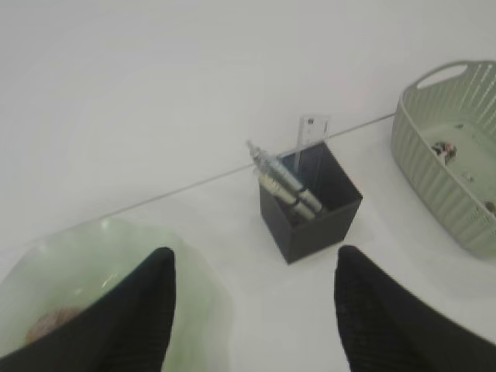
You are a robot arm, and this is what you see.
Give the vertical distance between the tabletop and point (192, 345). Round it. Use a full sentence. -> Relative to the tabletop, the height of point (192, 345) is 0.03 m.
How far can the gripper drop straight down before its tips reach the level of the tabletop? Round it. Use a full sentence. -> The fingertips are 0.29 m off the tabletop.
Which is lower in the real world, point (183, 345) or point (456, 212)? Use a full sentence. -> The one that's lower is point (183, 345).
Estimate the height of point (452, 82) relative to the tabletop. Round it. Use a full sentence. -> Point (452, 82) is 0.07 m above the tabletop.
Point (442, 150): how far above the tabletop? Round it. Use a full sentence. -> Measured up from the tabletop, point (442, 150) is at 0.02 m.
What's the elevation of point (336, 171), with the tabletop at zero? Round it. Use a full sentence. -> Point (336, 171) is 0.10 m above the tabletop.
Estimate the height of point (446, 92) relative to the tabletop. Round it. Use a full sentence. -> Point (446, 92) is 0.06 m above the tabletop.
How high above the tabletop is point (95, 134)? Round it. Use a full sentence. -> Relative to the tabletop, the height of point (95, 134) is 0.00 m.
